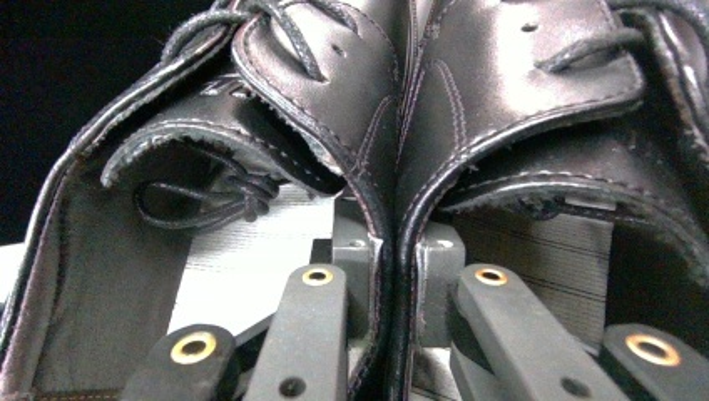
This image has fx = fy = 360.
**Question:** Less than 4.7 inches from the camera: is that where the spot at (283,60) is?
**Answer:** yes

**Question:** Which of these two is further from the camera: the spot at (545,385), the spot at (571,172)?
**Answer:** That's the spot at (571,172).

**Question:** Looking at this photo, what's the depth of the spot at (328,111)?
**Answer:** I'd say 3.5 inches.

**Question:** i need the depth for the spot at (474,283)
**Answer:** 2.9 inches from the camera.

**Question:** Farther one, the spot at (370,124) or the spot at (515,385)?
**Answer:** Probably the spot at (370,124).

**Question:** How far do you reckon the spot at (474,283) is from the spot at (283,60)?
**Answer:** Just about 2.7 inches.

